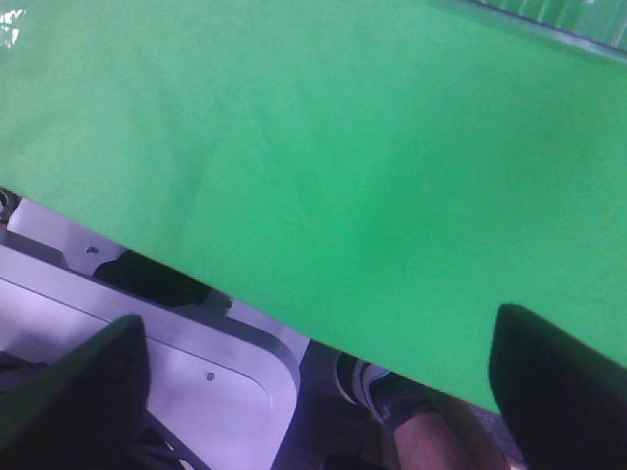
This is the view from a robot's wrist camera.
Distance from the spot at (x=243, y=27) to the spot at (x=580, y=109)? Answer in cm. 20.9cm
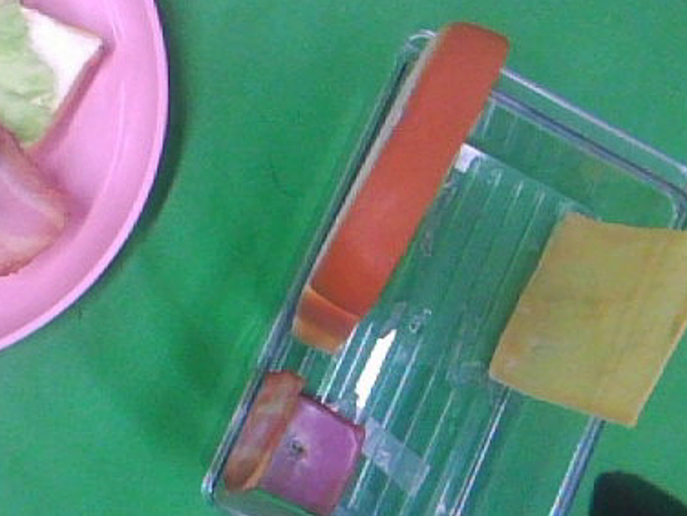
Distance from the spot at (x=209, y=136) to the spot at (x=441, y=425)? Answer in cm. 15.9cm
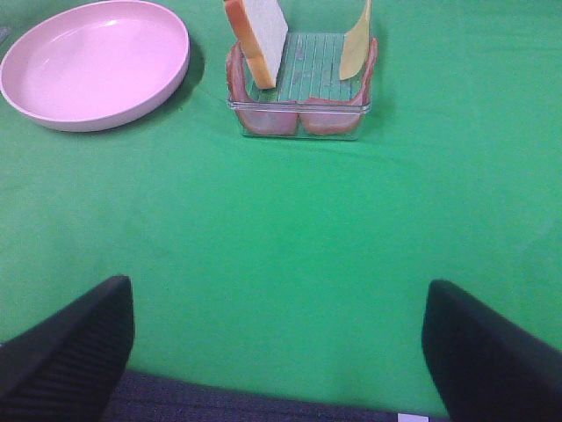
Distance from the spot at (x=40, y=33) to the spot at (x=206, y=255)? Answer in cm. 36.5cm
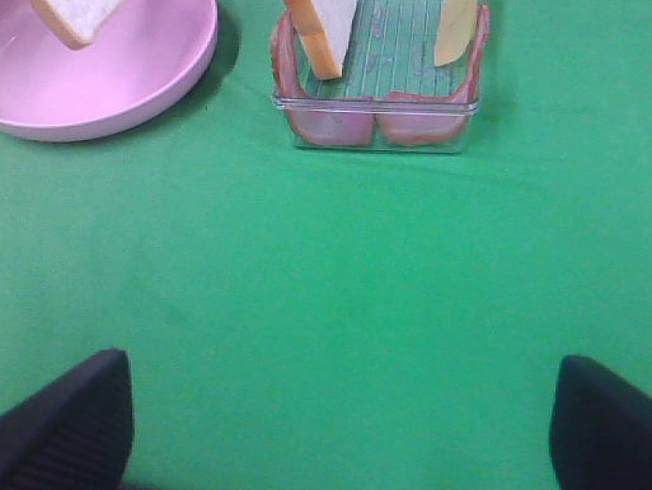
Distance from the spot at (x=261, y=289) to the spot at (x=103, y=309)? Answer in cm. 9.4cm
